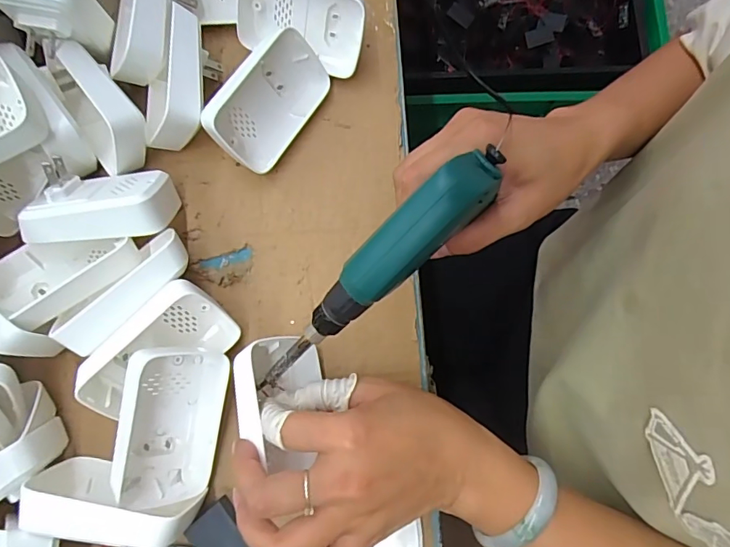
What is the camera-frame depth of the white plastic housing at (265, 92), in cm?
34.9
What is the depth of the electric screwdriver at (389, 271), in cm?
26.0
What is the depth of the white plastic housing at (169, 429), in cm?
30.5
